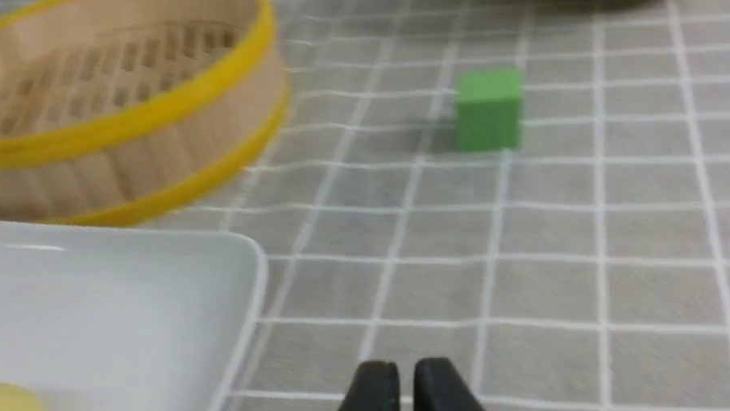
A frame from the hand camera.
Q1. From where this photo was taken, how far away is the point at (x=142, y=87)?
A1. The camera is 47.6 centimetres from the point at (x=142, y=87).

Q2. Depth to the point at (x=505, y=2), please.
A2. 55.5 centimetres from the camera.

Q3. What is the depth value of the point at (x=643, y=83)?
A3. About 43.8 centimetres from the camera.

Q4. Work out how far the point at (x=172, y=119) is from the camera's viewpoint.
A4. Depth: 38.6 centimetres.

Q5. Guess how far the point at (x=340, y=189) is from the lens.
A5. The point at (x=340, y=189) sits about 40.5 centimetres away.

